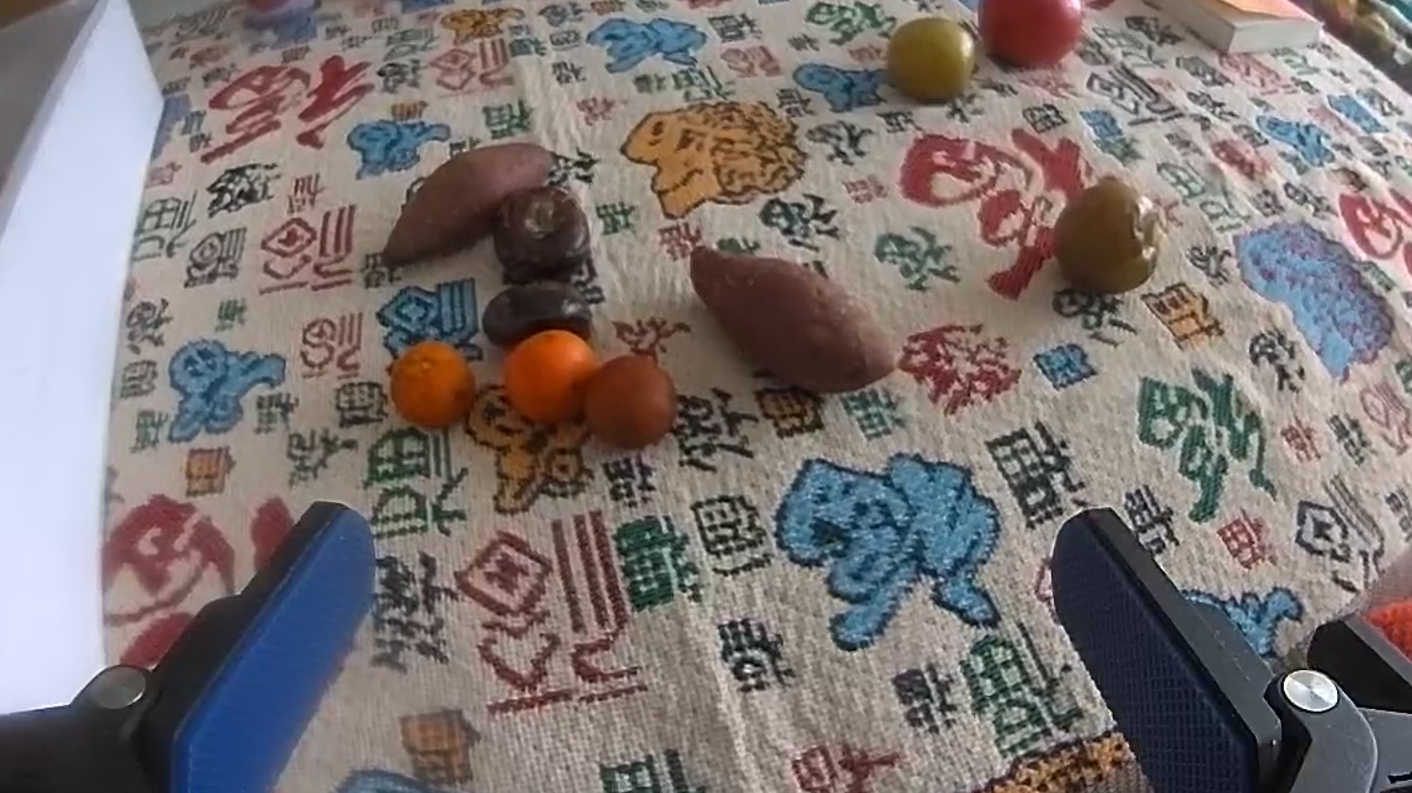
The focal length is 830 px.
The z-distance from the camera to the red apple is 460 millimeters.
The z-distance from the camera to the white box located at (38, 469) is 217 millimeters.
The z-distance from the camera to the brownish round fruit located at (632, 397) is 276 millimeters.
The brownish round fruit located at (632, 397) measures 32 millimeters across.
The estimated distance from the white box located at (38, 469) to the red apple located at (1033, 6) is 554 millimeters.
